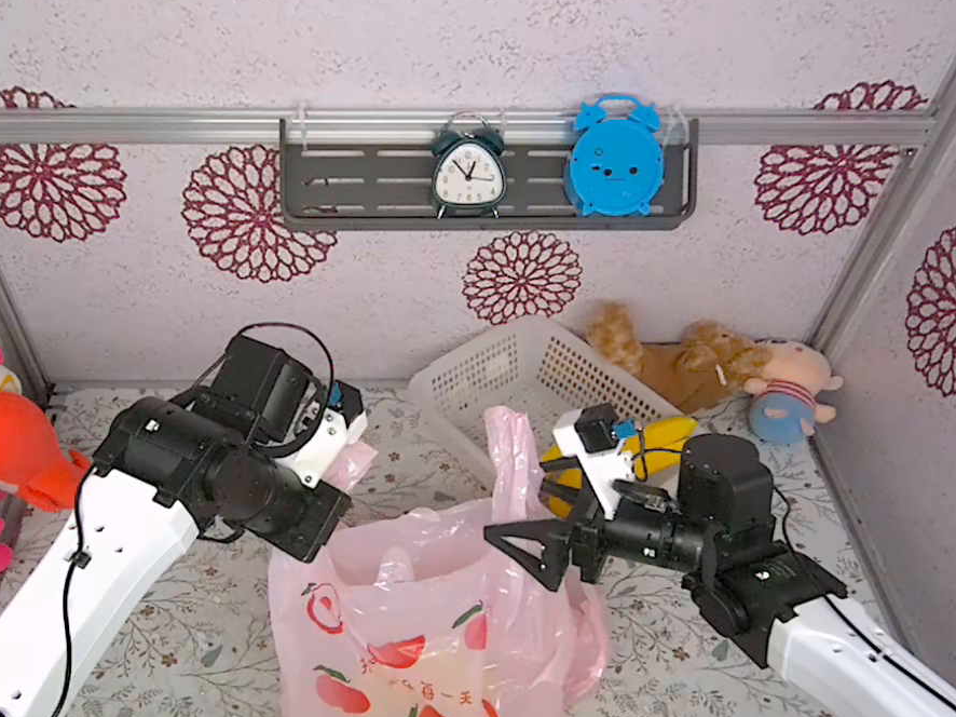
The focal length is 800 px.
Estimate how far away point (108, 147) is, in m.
0.982
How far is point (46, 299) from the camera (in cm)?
115.6
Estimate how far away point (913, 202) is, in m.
1.008
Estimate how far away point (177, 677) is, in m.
0.940
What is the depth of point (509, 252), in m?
1.117
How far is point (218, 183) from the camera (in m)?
1.025
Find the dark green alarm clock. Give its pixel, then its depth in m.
(468, 175), 0.918 m
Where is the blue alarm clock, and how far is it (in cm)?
(616, 157), 91.5 cm
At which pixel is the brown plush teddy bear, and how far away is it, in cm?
(712, 362), 109.3 cm
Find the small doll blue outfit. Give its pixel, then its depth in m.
(783, 408), 1.123 m
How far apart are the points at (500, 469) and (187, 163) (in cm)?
58.8
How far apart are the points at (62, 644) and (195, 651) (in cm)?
53.8
